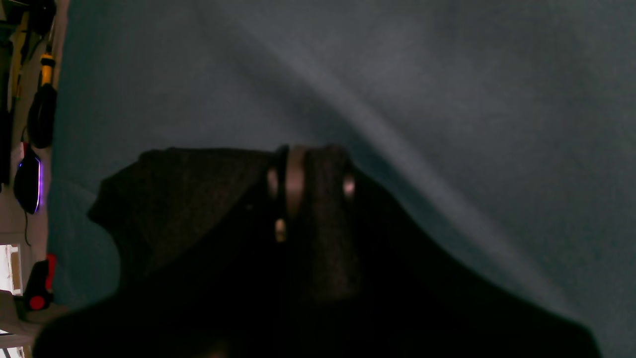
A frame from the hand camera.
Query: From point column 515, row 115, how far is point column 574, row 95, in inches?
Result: roughly 0.6 in
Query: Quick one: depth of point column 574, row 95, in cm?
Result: roughly 8.0 cm
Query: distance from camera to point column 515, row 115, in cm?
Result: roughly 8.8 cm
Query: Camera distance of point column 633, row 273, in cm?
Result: roughly 7.3 cm
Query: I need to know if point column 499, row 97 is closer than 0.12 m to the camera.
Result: yes
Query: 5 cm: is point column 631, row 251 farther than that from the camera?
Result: yes
